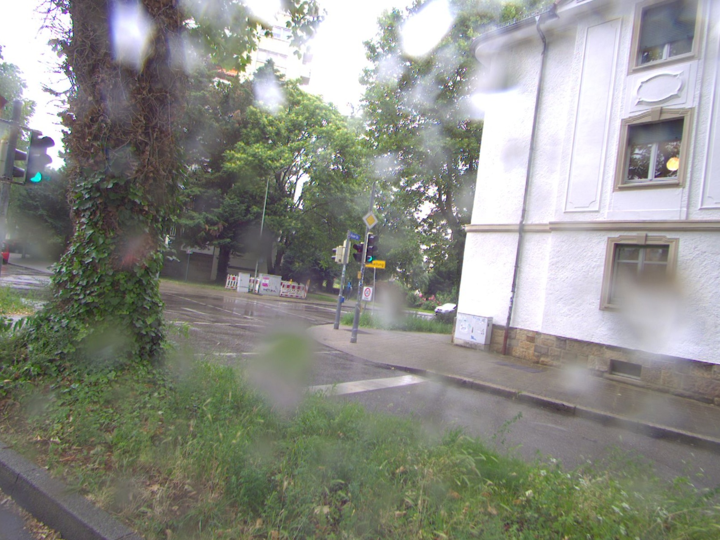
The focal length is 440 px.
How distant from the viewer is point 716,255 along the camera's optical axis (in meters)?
9.86

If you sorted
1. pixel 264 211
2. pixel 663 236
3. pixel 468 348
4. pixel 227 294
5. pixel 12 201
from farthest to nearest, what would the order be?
pixel 264 211, pixel 227 294, pixel 468 348, pixel 663 236, pixel 12 201

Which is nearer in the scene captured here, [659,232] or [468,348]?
[659,232]

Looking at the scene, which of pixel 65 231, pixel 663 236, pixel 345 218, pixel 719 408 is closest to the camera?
pixel 719 408

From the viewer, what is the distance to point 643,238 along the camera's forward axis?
429 inches

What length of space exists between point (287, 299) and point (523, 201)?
22.3 m

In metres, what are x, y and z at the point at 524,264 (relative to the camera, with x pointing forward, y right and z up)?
(13.40, 4.96, 0.14)

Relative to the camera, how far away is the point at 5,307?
353 inches

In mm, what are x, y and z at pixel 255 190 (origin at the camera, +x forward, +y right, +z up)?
(33173, -7752, 5651)

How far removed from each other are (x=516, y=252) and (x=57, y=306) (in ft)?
41.7

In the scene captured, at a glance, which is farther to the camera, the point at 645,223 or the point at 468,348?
the point at 468,348

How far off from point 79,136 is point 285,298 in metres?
18.1

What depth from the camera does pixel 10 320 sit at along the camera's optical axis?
821cm

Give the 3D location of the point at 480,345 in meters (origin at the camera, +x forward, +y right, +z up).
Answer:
(13.68, 3.73, -2.27)

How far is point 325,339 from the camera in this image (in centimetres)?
1310

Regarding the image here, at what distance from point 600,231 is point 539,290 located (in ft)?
7.46

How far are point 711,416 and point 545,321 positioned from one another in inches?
183

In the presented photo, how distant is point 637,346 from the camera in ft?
35.2

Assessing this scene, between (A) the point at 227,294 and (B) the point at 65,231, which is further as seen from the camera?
(B) the point at 65,231

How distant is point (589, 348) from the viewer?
451 inches

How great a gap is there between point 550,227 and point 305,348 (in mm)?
7600

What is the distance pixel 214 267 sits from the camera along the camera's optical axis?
4696cm

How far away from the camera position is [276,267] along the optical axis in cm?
4040
